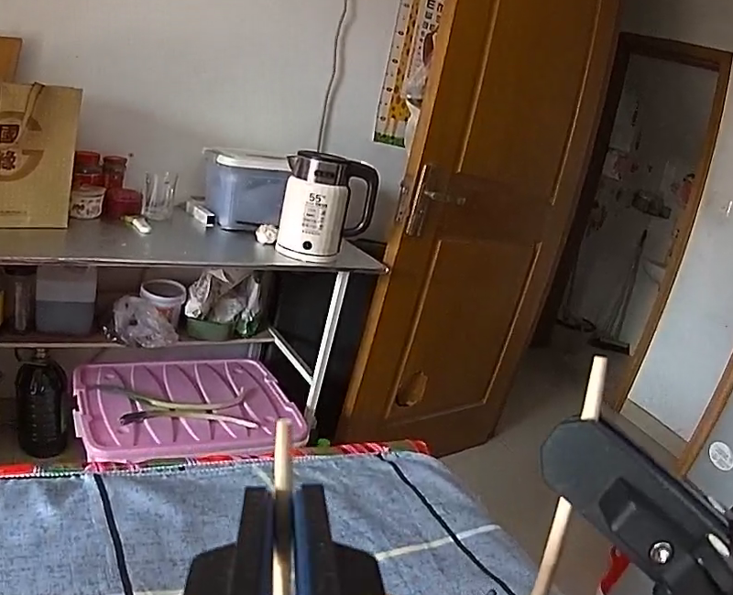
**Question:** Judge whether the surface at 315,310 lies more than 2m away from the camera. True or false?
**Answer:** false

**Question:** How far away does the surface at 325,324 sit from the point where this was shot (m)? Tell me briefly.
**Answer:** The surface at 325,324 sits 1.38m from the camera.

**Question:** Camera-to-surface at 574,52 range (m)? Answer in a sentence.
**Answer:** The picture puts the surface at 574,52 at a depth of 1.56m.

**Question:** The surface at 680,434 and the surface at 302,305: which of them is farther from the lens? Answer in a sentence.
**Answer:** Between the surface at 680,434 and the surface at 302,305, the one lying at greater depth is the surface at 680,434.

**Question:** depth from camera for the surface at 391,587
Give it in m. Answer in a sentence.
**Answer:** In camera coordinates, the surface at 391,587 has a depth of 0.46m.

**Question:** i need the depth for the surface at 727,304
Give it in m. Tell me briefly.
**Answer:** The camera is separated from the surface at 727,304 by 2.39m.

